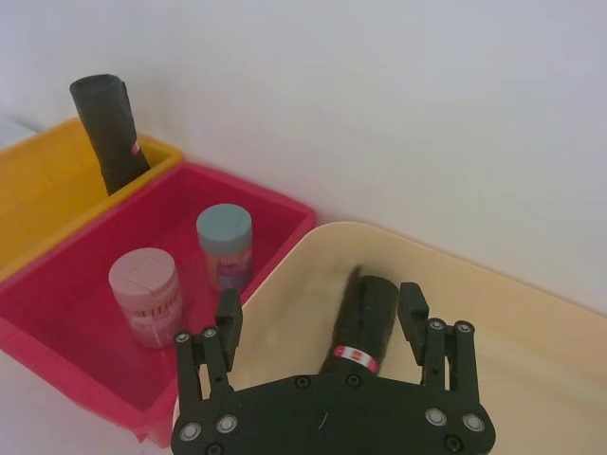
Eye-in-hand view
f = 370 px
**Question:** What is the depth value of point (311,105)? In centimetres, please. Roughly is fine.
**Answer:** approximately 33 centimetres

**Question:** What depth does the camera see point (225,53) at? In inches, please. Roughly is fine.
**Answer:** approximately 14 inches

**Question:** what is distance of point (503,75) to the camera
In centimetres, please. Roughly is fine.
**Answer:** approximately 24 centimetres

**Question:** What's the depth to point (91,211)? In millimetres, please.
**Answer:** approximately 357 millimetres

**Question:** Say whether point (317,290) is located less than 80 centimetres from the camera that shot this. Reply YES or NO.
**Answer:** YES

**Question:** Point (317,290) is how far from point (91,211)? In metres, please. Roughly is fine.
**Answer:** approximately 0.23 metres

